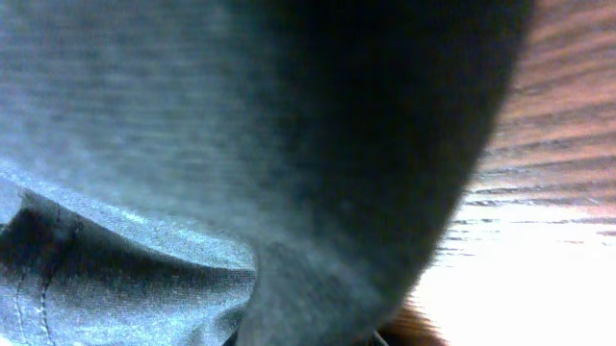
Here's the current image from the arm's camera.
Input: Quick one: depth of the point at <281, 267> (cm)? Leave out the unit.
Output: 9.6
